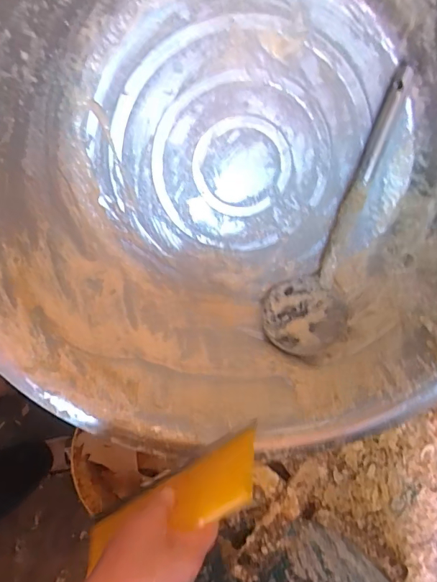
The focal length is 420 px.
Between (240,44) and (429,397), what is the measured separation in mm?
418

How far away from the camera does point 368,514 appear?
942 millimetres

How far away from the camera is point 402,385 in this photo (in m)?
0.46

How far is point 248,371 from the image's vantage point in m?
0.54

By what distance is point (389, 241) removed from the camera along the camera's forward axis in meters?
0.54

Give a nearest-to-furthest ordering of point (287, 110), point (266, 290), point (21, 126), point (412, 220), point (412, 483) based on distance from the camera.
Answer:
point (21, 126), point (287, 110), point (412, 220), point (266, 290), point (412, 483)

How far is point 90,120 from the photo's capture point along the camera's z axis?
460 millimetres

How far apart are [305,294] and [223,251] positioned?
0.13 metres

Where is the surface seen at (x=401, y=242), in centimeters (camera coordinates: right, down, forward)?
(22.9, -6.1, 52.8)

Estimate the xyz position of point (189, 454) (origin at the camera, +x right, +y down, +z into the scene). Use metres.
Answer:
(-0.032, 0.179, 0.462)

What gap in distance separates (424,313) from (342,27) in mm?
319

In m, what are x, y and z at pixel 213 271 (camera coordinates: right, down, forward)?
(-0.006, -0.026, 0.553)

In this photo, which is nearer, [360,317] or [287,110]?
[287,110]

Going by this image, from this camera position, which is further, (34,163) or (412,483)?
(412,483)

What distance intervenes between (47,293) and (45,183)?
119 mm

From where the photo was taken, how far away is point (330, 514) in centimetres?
91.8

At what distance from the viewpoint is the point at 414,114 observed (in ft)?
1.55

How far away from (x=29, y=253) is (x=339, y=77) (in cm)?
37.6

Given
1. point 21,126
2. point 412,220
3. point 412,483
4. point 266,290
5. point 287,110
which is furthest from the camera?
point 412,483

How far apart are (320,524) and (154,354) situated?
62.2cm

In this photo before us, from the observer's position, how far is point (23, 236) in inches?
16.77

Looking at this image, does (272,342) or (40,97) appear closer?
(40,97)

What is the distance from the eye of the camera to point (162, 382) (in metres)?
0.50
